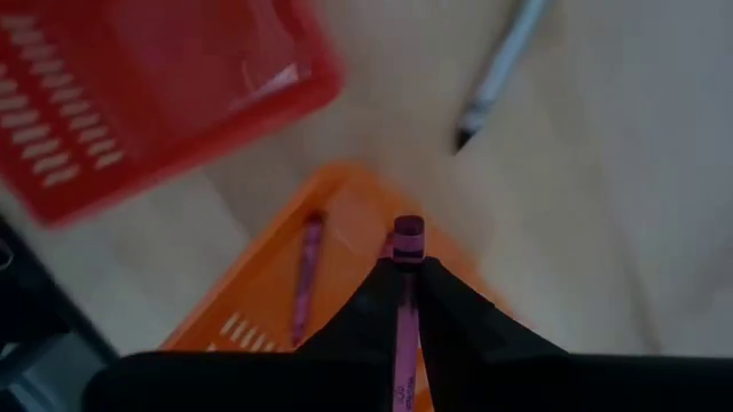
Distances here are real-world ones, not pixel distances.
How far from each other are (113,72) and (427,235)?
0.182 meters

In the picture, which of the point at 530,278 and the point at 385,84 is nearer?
the point at 385,84

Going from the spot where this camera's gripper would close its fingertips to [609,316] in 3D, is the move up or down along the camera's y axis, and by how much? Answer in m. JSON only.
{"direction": "down", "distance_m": 0.039}

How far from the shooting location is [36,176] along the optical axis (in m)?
0.155

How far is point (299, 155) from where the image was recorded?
0.191 metres

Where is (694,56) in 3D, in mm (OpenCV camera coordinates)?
(129, -60, 147)

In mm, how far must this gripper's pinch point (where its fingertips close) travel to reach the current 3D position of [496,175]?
92

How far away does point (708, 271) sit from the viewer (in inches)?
7.04

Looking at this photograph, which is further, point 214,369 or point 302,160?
point 302,160

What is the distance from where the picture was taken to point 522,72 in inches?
6.30

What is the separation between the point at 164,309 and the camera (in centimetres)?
24.9

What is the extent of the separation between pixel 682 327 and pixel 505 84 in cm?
15.8

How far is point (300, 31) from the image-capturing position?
6.60 inches

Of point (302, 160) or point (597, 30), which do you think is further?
point (302, 160)

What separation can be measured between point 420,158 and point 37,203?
166mm

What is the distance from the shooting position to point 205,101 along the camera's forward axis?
18.6cm

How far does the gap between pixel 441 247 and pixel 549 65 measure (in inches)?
3.87

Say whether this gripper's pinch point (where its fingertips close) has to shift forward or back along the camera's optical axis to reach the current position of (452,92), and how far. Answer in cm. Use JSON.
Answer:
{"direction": "forward", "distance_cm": 5.9}

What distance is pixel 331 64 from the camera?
0.171 metres

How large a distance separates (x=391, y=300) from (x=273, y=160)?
13.7 centimetres

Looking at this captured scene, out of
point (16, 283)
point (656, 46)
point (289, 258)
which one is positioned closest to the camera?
point (656, 46)

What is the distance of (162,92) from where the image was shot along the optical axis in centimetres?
18.9

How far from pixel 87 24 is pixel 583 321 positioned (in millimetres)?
296

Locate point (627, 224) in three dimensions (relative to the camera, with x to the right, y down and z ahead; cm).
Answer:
(12.2, 0.8, 17.6)

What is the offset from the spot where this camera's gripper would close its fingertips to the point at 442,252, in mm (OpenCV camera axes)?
(28, 5, 89)

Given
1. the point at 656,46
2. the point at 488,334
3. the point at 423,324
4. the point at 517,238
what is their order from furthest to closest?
the point at 517,238
the point at 656,46
the point at 423,324
the point at 488,334

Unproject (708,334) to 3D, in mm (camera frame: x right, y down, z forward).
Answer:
(174, 65, 191)
